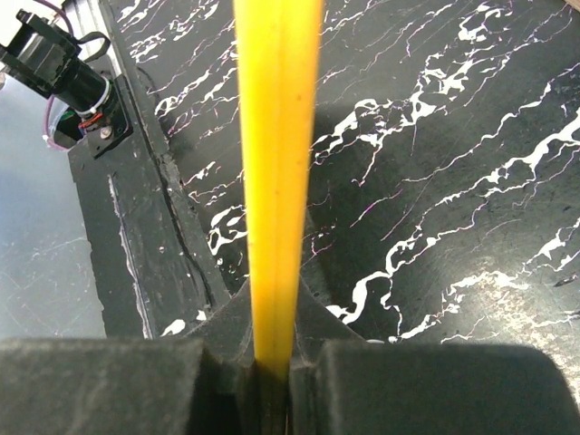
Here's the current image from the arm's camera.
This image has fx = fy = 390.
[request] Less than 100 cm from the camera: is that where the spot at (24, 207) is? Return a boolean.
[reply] True
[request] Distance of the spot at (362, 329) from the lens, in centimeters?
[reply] Its depth is about 30.9 cm.
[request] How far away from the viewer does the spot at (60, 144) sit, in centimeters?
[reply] Depth: 57.6 cm.
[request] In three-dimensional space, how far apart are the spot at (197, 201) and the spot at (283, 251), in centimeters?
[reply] Roughly 37.9 cm.
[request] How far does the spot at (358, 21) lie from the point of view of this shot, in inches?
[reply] I'd say 16.6 in.
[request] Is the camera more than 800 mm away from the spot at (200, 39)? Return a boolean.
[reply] False
